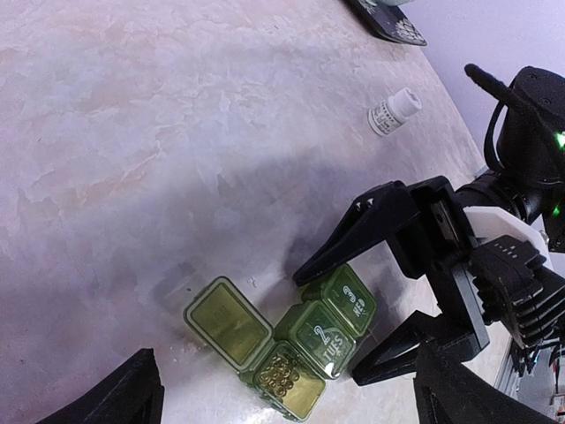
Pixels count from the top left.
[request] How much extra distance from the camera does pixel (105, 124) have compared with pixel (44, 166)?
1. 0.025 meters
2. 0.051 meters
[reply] 1.
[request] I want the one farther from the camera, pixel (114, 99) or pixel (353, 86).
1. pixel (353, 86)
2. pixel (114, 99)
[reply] 1.
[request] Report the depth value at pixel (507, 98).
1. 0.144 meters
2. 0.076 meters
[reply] 1.
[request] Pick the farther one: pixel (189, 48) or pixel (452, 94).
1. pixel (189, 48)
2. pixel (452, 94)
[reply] 2.
